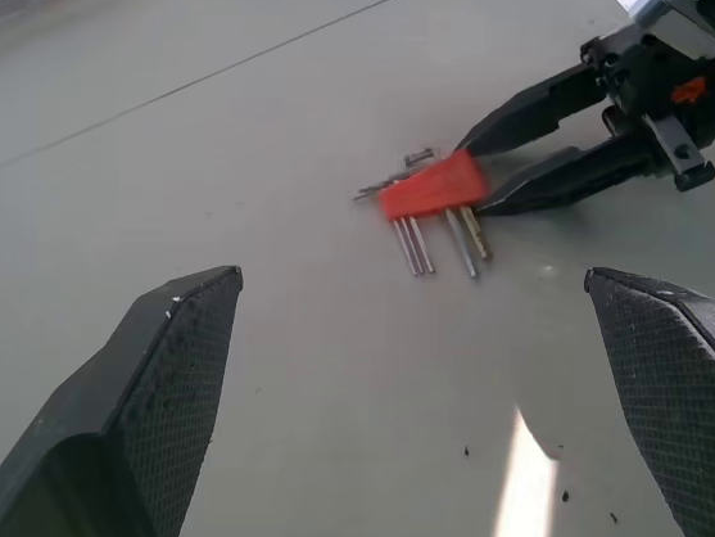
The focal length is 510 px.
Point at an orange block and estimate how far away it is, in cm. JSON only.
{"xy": [452, 183], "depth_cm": 23.9}
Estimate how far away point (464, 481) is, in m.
0.172
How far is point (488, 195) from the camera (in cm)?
23.4
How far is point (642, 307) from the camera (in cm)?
8.1
